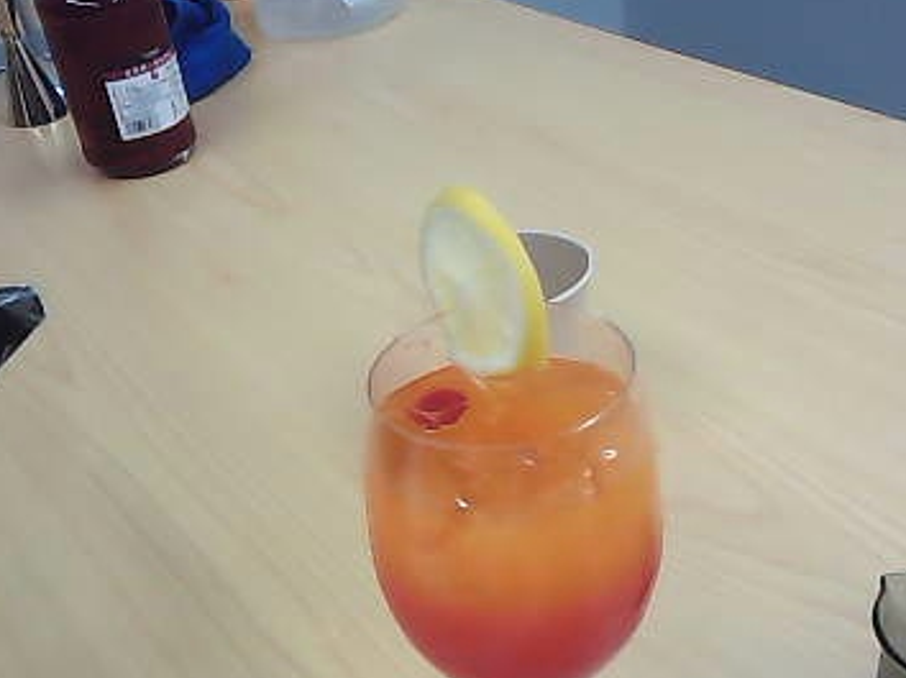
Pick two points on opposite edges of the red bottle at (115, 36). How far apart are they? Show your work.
Actual size ≈ 8.6 cm
Opposite edges: (54, 56), (168, 20)
Size in pixels = √((168 - 54)² + (56 - 20)²) = 120 px
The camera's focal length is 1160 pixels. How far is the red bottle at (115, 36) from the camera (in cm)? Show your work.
Depth = focal length × actual size / size in pixels = 1160 × 8.6 / 120 = 83.1 cm
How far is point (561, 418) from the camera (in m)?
0.283
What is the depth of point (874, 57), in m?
1.851
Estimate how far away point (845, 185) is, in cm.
75.4
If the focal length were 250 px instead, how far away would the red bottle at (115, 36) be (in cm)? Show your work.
Depth = focal length × actual size / size in pixels = 250 × 8.6 / 120 = 17.9 cm
